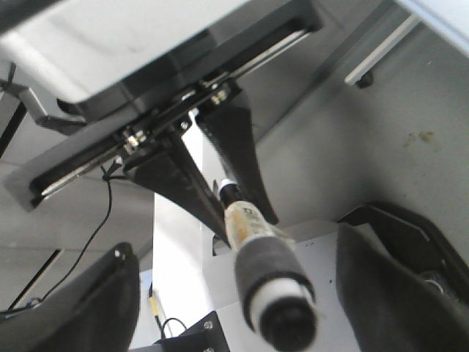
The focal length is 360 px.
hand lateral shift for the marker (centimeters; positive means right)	0.8
